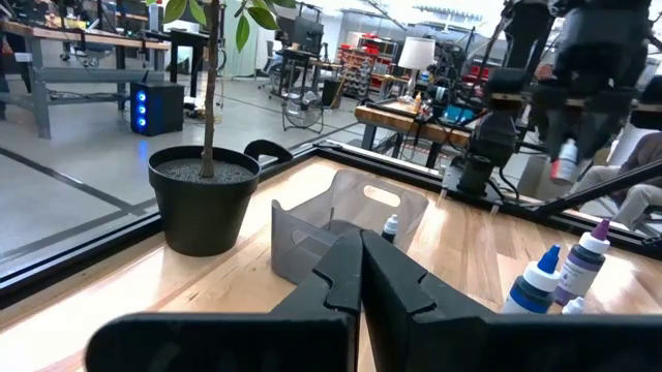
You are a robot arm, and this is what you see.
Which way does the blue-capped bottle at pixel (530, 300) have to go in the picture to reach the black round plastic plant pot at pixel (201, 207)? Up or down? up
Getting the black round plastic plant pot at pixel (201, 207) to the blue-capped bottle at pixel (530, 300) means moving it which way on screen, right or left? right
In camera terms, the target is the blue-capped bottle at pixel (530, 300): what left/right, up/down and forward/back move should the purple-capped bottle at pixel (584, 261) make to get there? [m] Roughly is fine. 0.13 meters to the left / 0.01 meters down / 0.10 meters back
